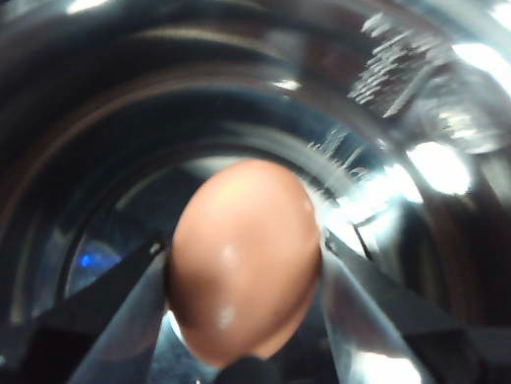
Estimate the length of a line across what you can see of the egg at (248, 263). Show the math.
Actual size ≈ 3.9 cm
Opposite edges: (168, 263), (319, 263)
Size in the image = 319 - 168 = 151 px
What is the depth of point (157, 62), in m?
0.18
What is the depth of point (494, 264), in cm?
15.4
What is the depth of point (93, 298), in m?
0.09
